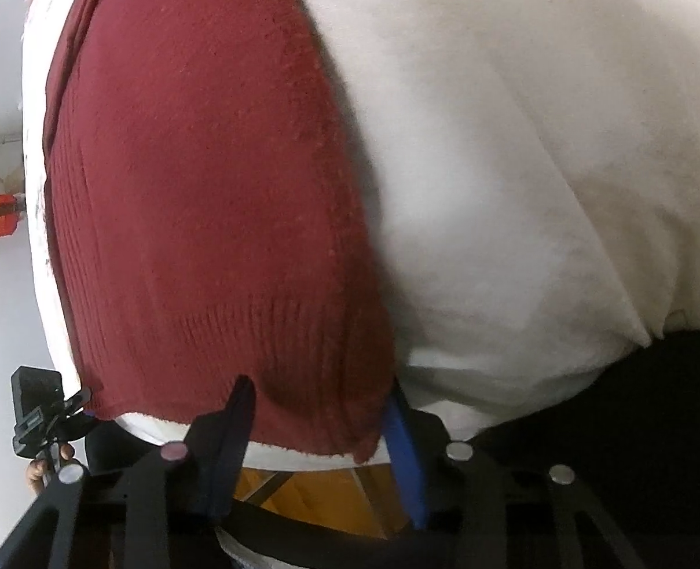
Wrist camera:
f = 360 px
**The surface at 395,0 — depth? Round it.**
I'd estimate 9 cm.

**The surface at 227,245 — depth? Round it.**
I'd estimate 15 cm.

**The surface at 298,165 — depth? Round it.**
I'd estimate 12 cm.

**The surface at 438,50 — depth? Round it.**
I'd estimate 9 cm.

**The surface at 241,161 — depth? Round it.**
I'd estimate 13 cm.

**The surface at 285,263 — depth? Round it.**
I'd estimate 13 cm.

